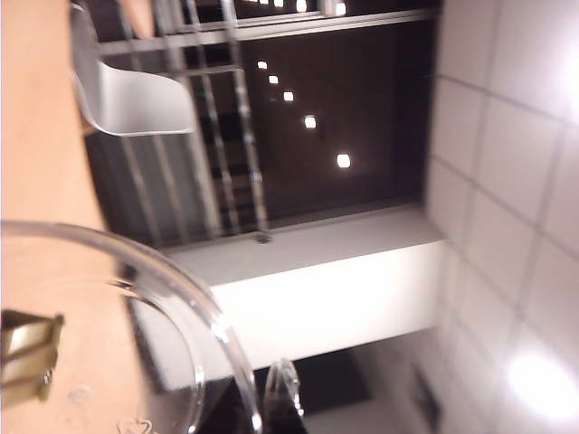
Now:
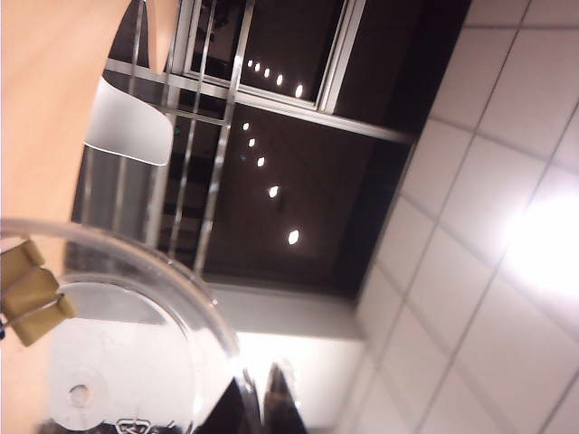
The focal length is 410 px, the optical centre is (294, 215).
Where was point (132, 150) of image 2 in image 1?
[156, 124]
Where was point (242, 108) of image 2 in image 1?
[248, 45]
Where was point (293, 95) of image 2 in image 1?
[295, 11]
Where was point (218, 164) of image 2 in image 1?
[244, 113]
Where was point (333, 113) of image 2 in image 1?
[344, 14]
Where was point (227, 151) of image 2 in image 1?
[250, 97]
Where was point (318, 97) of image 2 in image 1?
[322, 2]
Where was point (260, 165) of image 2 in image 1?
[288, 99]
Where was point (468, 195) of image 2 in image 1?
[514, 50]
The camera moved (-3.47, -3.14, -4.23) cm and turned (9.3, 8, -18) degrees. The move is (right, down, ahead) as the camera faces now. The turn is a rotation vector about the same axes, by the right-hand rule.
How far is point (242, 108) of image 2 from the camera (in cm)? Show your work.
Same point in image 1: (248, 45)
Lens distortion: small
Without the rotation = (248, 45) rotated by (-9.3, -8, 18) degrees = (237, 101)
Shift in y = 101 − 108 = -7 px, too small to triangulate
Depth ≈ 303.4 cm
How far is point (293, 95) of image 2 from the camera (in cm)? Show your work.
Same point in image 1: (295, 11)
Lens distortion: small
Without the rotation = (295, 11) rotated by (-9.3, -8, 18) degrees = (289, 88)
Shift in y = 88 − 95 = -7 px, too small to triangulate
Depth ≈ 311.6 cm
